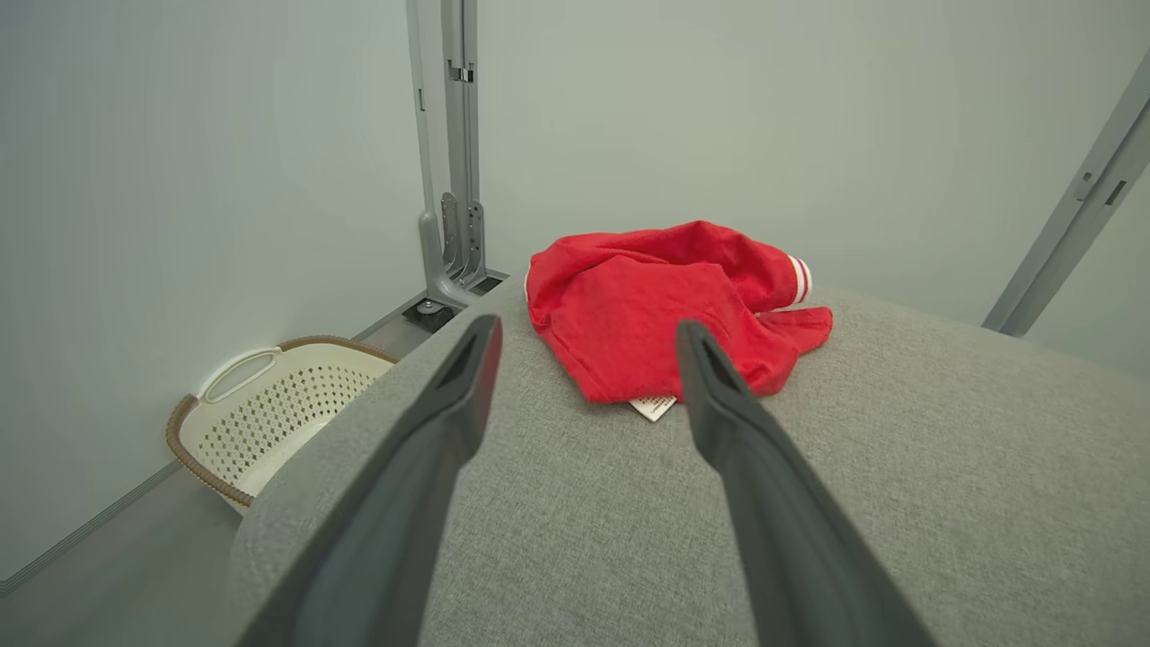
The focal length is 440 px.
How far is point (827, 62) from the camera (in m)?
0.541
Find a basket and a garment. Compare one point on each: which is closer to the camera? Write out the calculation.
Basket: pixel (269, 408), depth ≈ 56.8 cm
Garment: pixel (657, 305), depth ≈ 28.3 cm
Comparison: 28.3 < 56.8
Closer to the camera: garment
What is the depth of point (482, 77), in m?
0.660
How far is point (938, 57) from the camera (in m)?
0.508
